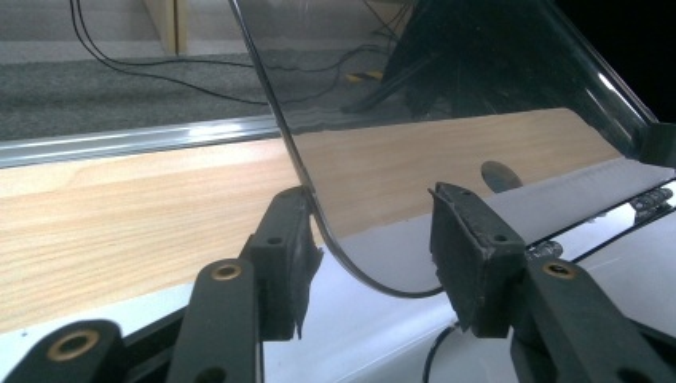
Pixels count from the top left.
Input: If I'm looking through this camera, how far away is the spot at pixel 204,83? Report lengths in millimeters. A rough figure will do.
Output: 1216 millimetres
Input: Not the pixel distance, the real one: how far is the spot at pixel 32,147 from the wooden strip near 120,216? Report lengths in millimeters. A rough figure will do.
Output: 963 millimetres
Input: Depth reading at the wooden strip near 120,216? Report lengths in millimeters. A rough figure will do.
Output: 193 millimetres
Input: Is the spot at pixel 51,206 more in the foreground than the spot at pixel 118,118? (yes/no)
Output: yes
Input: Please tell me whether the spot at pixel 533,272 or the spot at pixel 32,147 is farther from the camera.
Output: the spot at pixel 32,147
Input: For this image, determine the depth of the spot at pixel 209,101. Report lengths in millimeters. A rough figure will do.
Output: 1176 millimetres
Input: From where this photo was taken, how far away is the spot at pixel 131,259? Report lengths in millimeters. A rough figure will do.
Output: 181 millimetres
